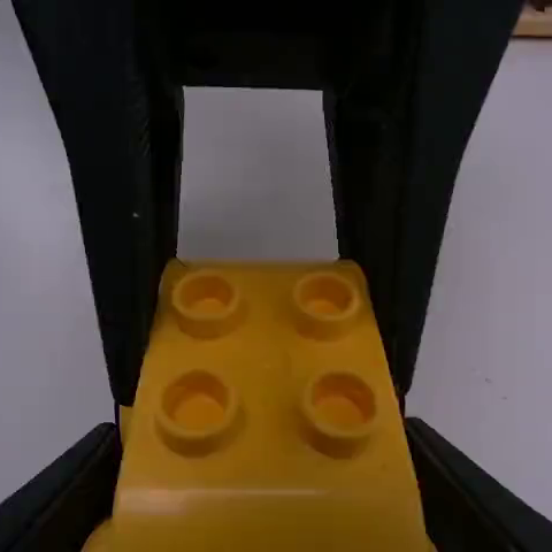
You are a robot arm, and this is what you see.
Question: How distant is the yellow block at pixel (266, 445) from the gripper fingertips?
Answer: 4cm

